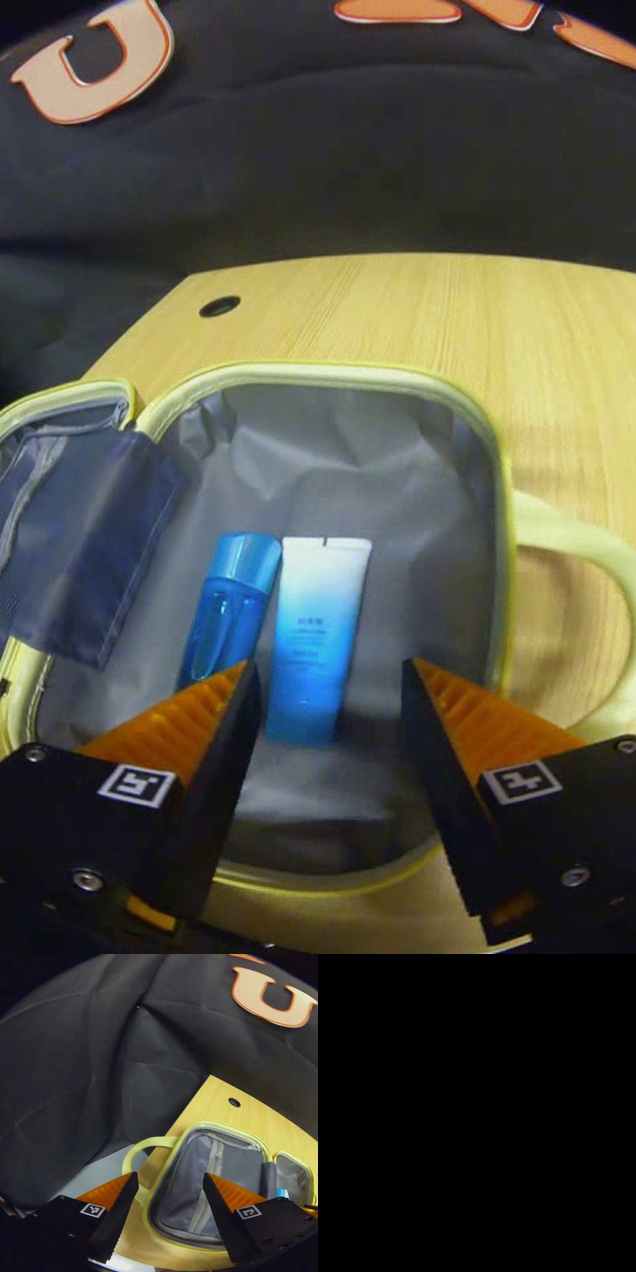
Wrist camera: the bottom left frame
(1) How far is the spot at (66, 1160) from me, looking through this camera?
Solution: 72 cm
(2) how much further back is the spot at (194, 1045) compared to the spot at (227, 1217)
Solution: 45 cm
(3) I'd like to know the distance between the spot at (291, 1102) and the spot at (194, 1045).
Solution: 53 cm
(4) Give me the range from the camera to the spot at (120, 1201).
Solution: 9 cm
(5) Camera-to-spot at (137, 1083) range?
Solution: 74 cm
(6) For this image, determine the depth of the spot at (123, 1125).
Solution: 94 cm
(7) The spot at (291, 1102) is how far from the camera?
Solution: 43 cm
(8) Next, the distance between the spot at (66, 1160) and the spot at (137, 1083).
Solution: 71 cm
